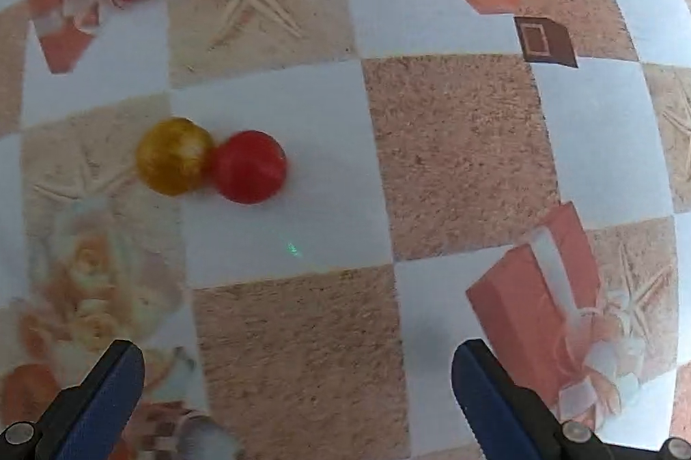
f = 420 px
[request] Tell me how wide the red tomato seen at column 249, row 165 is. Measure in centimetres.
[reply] 2.1 cm
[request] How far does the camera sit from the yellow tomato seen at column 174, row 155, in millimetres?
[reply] 113 mm
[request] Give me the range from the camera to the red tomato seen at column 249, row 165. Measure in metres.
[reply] 0.113 m
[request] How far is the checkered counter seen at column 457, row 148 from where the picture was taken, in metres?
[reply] 0.126 m
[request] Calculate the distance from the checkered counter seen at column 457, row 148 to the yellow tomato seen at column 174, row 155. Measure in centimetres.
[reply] 8.7 cm
